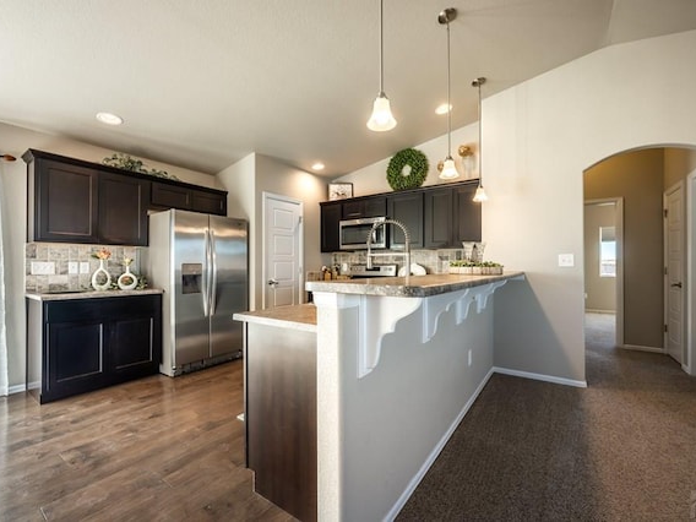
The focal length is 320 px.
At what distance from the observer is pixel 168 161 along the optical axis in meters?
4.03

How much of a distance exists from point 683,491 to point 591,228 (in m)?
7.23

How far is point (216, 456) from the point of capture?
78.1 inches

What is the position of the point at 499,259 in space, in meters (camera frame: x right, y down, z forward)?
(1.61, -0.02, 3.42)

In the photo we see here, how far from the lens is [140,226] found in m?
3.55

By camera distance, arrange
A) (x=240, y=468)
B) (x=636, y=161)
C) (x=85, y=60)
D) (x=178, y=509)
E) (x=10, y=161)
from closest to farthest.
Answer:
(x=178, y=509) → (x=240, y=468) → (x=85, y=60) → (x=10, y=161) → (x=636, y=161)

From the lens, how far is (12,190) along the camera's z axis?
296 cm

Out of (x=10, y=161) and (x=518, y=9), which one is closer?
(x=518, y=9)

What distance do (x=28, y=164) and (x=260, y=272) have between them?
242cm

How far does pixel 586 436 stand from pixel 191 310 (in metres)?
3.64

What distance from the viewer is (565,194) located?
3090 mm

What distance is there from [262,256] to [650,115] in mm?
4152

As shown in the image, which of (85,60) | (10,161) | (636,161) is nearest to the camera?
(85,60)

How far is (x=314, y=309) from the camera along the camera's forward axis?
5.80ft

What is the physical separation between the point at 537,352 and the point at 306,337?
2.84 m

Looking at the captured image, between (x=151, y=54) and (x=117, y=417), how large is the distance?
2.71 meters

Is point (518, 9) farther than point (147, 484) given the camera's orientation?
Yes

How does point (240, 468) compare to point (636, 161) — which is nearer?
point (240, 468)

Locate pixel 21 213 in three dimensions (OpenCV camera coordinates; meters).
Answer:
(-3.06, -0.44, 3.01)

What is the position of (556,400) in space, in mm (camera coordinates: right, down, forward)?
(1780, 1185, 2744)

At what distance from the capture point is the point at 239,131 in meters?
3.48

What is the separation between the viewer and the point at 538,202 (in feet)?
10.6

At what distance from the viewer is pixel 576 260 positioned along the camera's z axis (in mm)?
3047
